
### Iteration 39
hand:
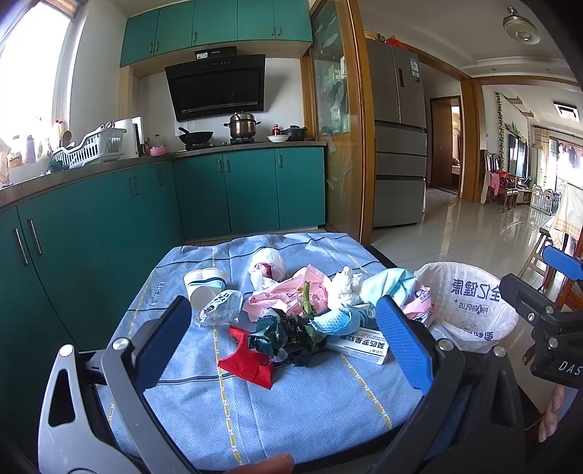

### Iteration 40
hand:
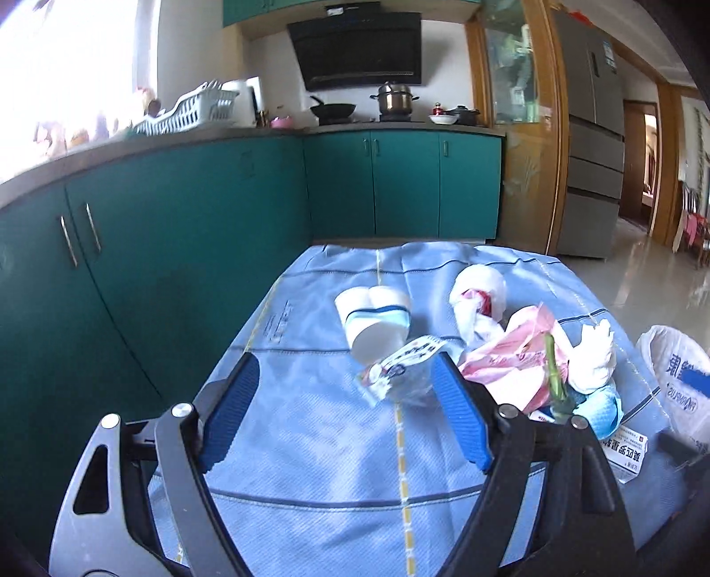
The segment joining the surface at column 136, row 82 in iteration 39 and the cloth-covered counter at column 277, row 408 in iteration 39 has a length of 2.7 m.
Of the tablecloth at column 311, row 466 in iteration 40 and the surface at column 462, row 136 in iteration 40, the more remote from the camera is the surface at column 462, row 136 in iteration 40.
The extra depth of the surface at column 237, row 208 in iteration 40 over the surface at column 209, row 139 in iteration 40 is 0.2 m.
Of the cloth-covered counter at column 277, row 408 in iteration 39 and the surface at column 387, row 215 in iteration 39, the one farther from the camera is the surface at column 387, row 215 in iteration 39.
